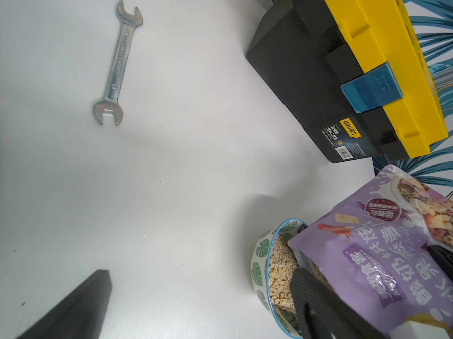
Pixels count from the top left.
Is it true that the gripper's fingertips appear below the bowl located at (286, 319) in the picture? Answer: No.
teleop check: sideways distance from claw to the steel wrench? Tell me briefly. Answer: Should be 9 cm left.
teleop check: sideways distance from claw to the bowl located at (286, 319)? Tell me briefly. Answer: Should be 10 cm right.
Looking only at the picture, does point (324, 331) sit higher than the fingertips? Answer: No.
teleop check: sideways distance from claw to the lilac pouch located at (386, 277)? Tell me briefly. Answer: Should be 19 cm right.
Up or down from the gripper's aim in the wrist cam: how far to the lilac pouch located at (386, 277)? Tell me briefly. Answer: You need 9 cm down.
